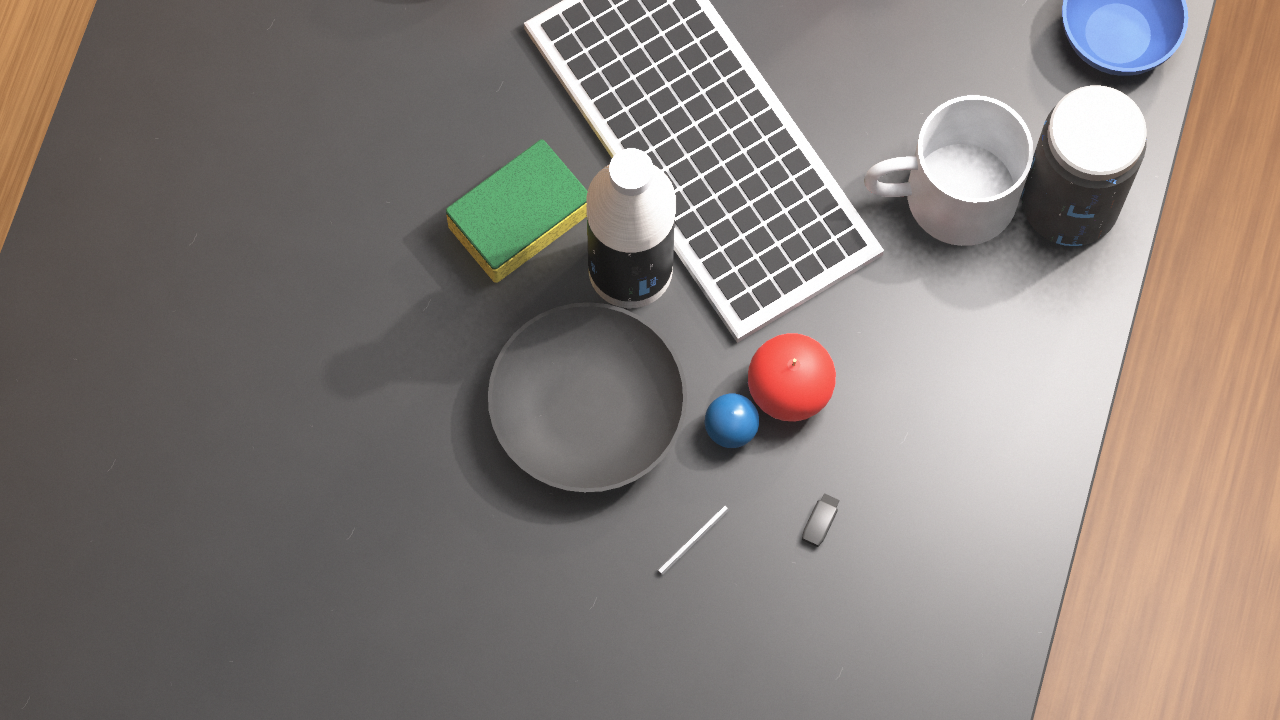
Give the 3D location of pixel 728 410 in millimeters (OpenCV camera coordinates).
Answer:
(64, 36, 2201)

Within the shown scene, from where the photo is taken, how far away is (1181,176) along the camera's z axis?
3.192m

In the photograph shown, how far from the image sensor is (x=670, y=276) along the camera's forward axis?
226.3cm

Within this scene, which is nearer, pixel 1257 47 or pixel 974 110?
pixel 974 110

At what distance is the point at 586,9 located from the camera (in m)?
2.328

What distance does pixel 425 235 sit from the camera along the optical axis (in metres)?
2.284

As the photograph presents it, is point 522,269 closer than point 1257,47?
Yes

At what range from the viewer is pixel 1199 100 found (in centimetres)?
321.9

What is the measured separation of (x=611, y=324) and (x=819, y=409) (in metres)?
0.167

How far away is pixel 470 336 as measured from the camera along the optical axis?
2.259 m

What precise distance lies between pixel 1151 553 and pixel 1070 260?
33.43 inches

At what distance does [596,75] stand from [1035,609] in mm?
520

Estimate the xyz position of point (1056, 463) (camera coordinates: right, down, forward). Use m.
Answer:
(0.305, 0.076, 2.231)

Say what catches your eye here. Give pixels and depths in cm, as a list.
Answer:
- bowl [1125,32]: 233.5 cm
- bottle [630,230]: 212.6 cm

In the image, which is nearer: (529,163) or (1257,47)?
(529,163)

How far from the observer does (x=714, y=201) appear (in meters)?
2.276

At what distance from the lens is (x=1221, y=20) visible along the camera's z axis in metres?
3.248

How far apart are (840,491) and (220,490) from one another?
1.484 ft
